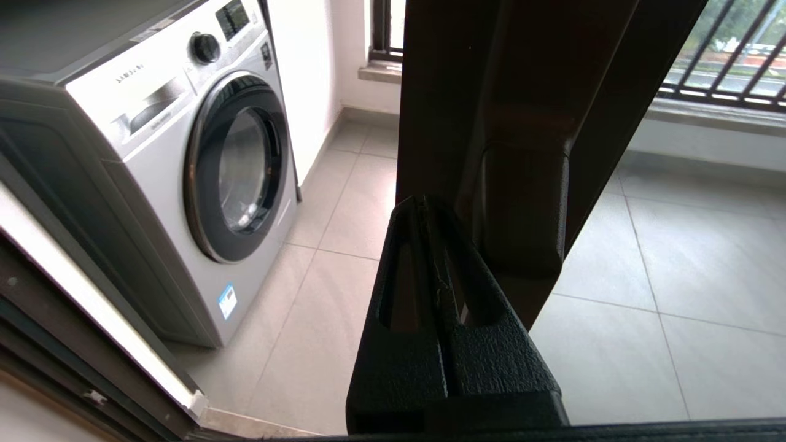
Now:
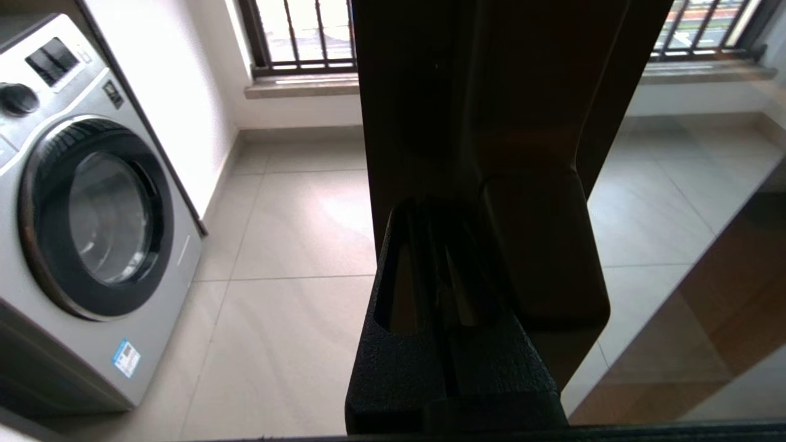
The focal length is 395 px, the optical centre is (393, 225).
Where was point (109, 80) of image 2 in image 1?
[266, 42]
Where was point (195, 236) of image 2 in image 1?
[294, 200]
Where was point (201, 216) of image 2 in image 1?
[300, 183]
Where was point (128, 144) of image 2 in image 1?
[268, 102]
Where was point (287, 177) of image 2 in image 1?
[382, 161]
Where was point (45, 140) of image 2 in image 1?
[216, 88]
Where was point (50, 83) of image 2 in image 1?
[228, 38]
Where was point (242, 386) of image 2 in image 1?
[319, 352]
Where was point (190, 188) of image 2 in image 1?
[298, 154]
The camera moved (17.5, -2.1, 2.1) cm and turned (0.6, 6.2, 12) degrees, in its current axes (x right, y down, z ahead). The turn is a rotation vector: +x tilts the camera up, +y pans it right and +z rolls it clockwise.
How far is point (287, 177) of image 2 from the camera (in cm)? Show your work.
Same point in image 1: (382, 161)
Lens distortion: small
Without the rotation = (382, 161) rotated by (-0.6, -6.2, -12) degrees = (326, 173)
Shift in x = 326 - 287 = 39 px
Pixels from centre = 326 - 393 = -67 px
Depth = (focal length * move right - pixels from centre * move ahead) / shift = (395 * 17.5 - (-67) * 2.1) / 39 = (6912.5 - (-140.7)) / 39 = 7053.2 / 39 = 180.9 cm
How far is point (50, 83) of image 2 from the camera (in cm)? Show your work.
Same point in image 1: (228, 38)
Lens distortion: small
Without the rotation = (228, 38) rotated by (-0.6, -6.2, -12) degrees = (139, 77)
Shift in x = 139 - 50 = 89 px
Pixels from centre = 139 - 393 = -254 px
Depth = (focal length * move right - pixels from centre * move ahead) / shift = (395 * 17.5 - (-254) * 2.1) / 89 = (6912.5 - (-533.4)) / 89 = 7445.9 / 89 = 83.7 cm
